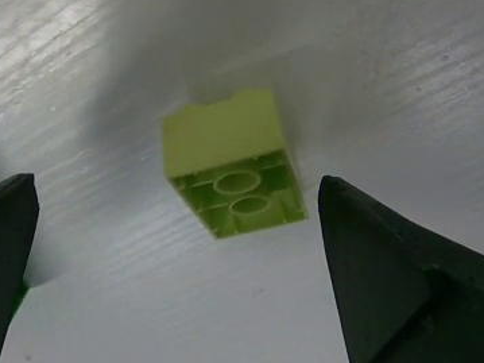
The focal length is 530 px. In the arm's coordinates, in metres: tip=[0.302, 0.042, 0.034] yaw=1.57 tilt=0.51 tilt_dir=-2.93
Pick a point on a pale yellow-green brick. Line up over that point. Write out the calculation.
Pale yellow-green brick: at (232, 163)
Spot straight below the gripper: (175, 189)
Gap right in the image ≈ 0.016 m
Gap up in the image ≈ 0.012 m
Image right, in the arm's axes = (cos(yaw), sin(yaw)) = (cos(1.57), sin(1.57)) = (0.001, 1.000)
Image up, in the arm's axes = (-sin(yaw), cos(yaw)) = (-1.000, 0.001)
Move = gap right · image right + gap up · image up = 0.016 · (0.001, 1.000) + 0.012 · (-1.000, 0.001) = (-0.012, 0.016) m
Goal = tip + move = (0.302, 0.042) + (-0.012, 0.016) = (0.290, 0.058) m
Length of the move = √((-0.012)² + 0.016²) = 0.02000 m
Lined up before moving (within 0.02 m)? 0.02000 ≥ 0.02, so no
